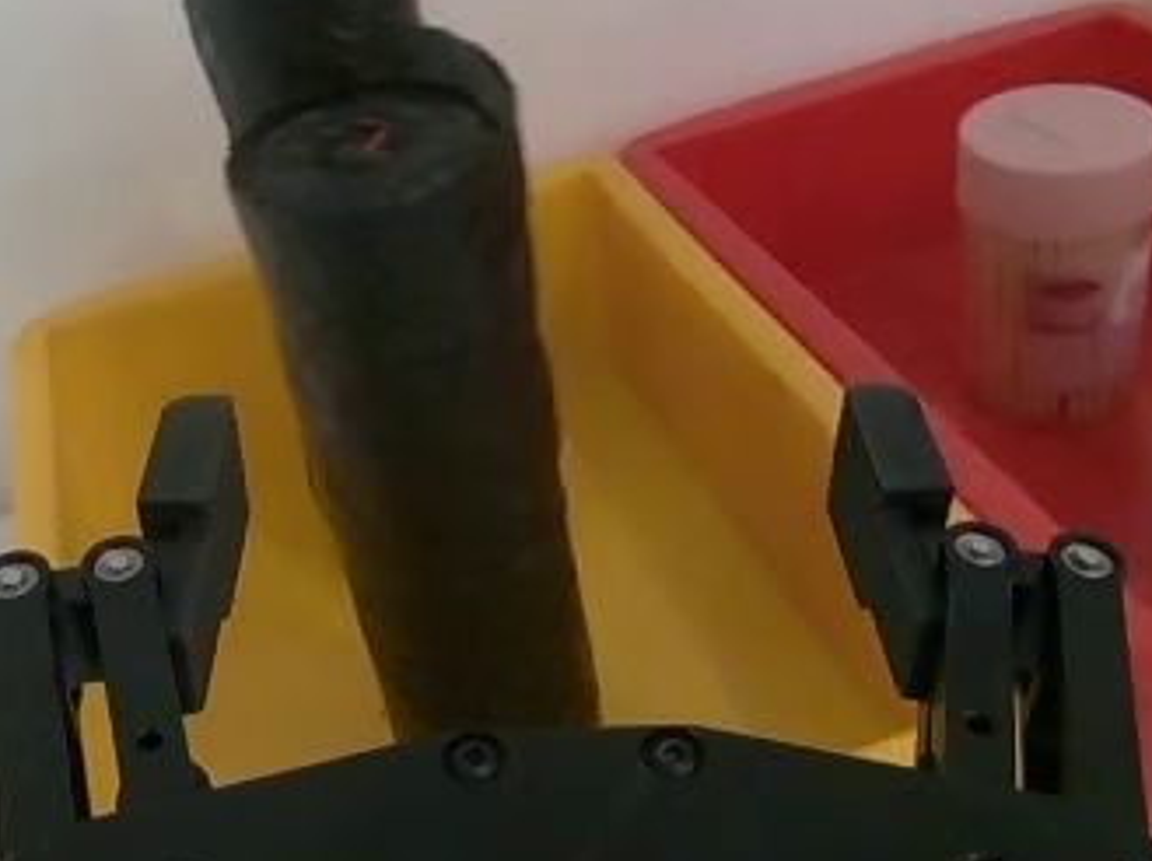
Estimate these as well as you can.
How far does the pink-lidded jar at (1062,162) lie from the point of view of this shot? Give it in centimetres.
approximately 35 centimetres

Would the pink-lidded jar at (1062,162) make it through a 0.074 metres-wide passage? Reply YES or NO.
YES

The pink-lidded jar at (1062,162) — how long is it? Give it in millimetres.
approximately 94 millimetres

